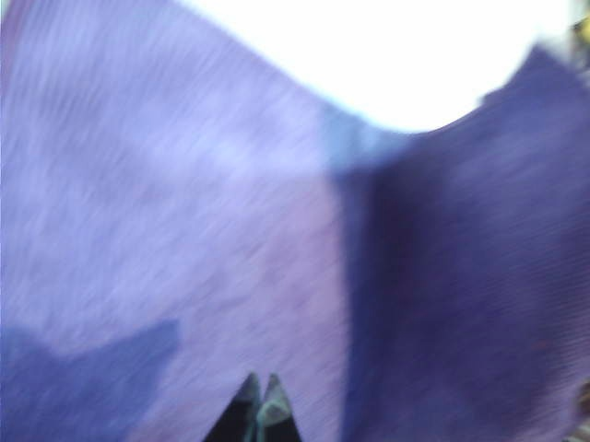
- fingertip plane to the cloth seen at (184,229): 54 millimeters
- the cloth seen at (184,229) offset left or right of the gripper: 30 millimeters left
- Wrist image vertical direction from the gripper's centerline for the cloth seen at (184,229): up
